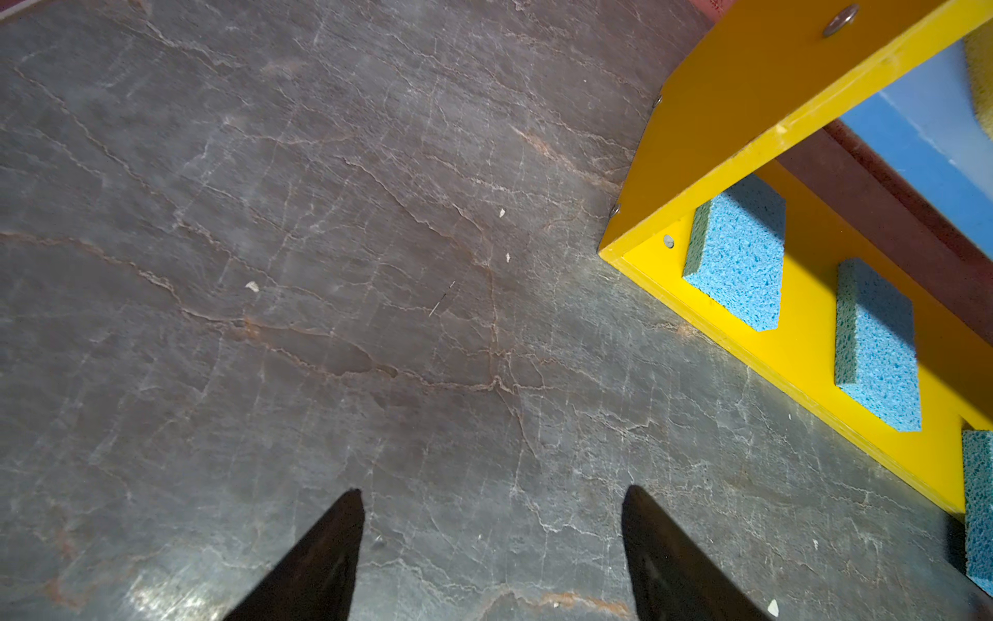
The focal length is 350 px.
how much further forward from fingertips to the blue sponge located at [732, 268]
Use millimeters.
173 millimeters from the fingertips.
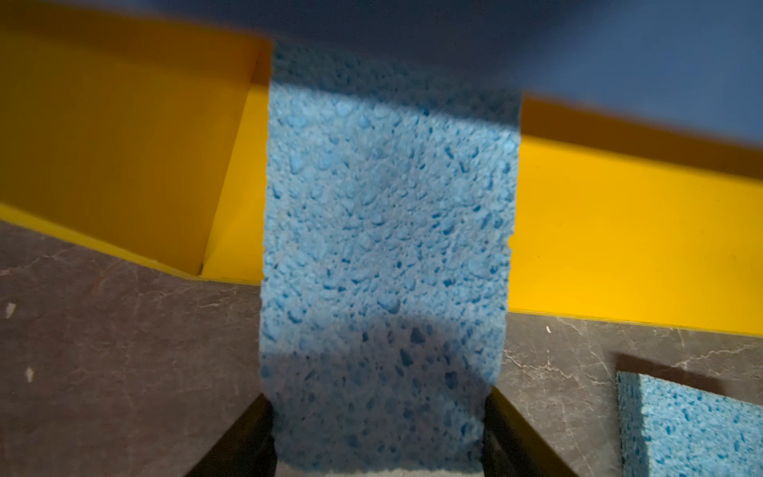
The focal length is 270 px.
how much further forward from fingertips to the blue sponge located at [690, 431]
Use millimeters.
17 millimeters from the fingertips.
